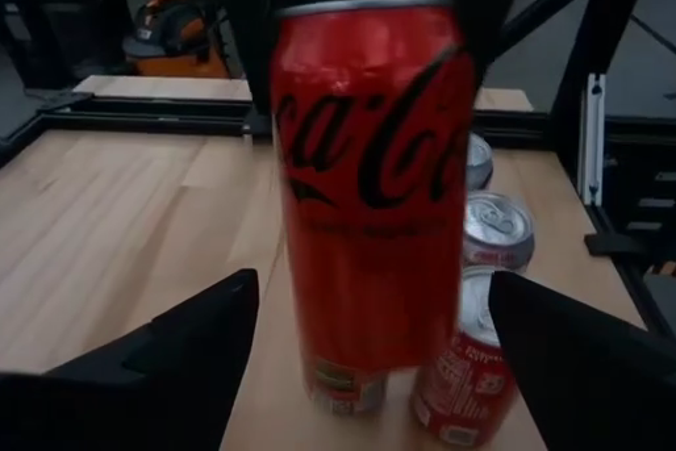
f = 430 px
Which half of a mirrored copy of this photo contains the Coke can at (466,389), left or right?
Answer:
Left.
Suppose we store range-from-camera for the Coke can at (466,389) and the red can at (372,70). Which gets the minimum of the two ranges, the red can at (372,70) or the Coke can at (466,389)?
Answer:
The red can.
